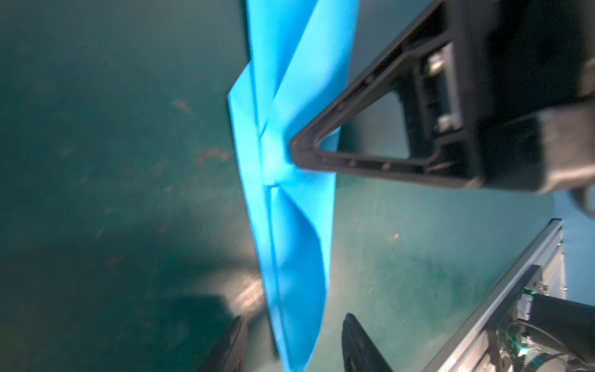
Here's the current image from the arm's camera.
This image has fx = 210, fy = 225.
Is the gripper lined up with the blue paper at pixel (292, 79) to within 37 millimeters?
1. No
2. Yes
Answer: 1
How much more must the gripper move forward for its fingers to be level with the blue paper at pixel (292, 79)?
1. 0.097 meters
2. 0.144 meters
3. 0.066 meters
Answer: 3
